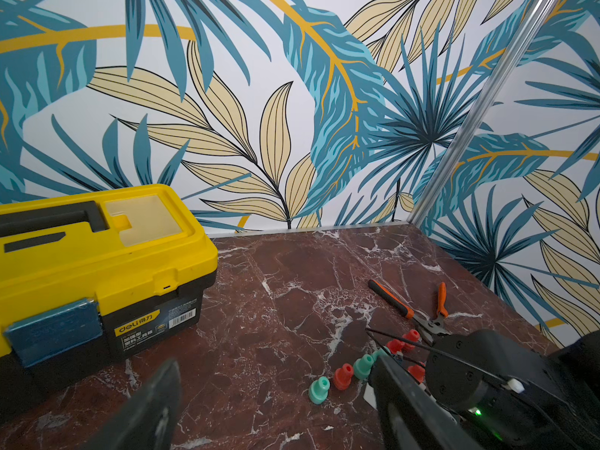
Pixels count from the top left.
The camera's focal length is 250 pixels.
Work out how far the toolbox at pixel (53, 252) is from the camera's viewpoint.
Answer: 237 millimetres
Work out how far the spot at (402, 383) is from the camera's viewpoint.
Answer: 81 millimetres
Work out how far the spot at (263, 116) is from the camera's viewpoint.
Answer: 530 millimetres
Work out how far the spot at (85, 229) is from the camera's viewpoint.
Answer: 273 millimetres
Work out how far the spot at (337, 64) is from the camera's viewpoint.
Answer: 546 millimetres
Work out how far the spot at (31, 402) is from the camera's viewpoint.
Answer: 264 millimetres
